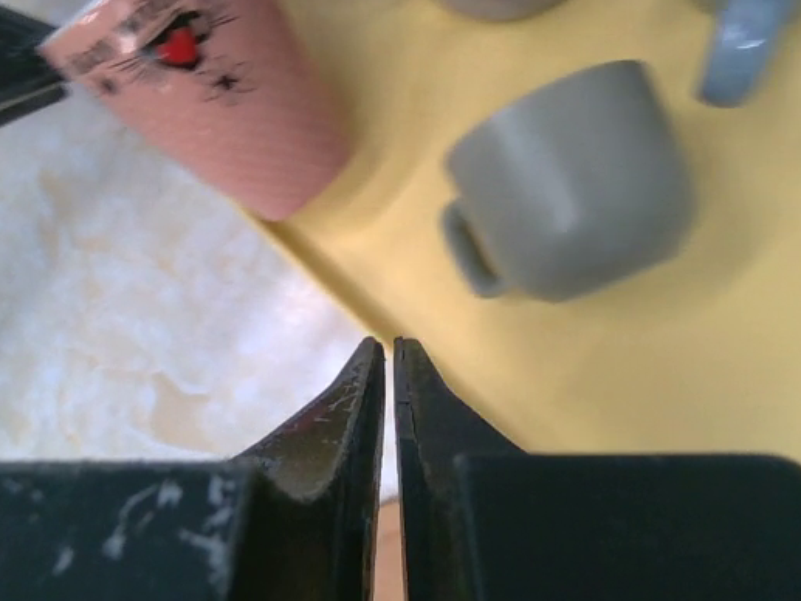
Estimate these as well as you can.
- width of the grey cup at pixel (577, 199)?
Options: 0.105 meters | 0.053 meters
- 0.053 meters
